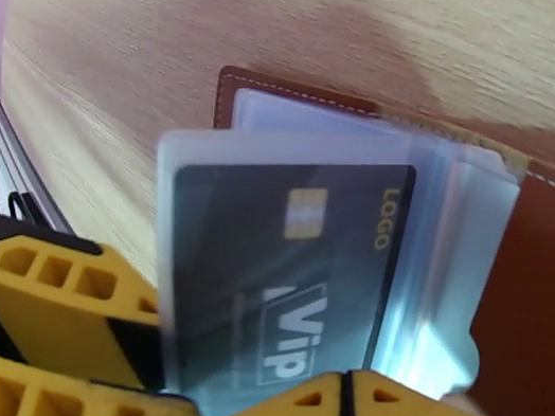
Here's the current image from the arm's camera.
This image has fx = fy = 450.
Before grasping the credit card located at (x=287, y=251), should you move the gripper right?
No
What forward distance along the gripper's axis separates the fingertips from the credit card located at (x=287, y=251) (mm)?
17mm more.
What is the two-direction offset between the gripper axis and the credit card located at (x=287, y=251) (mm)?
Move the gripper 15mm left and 27mm up.
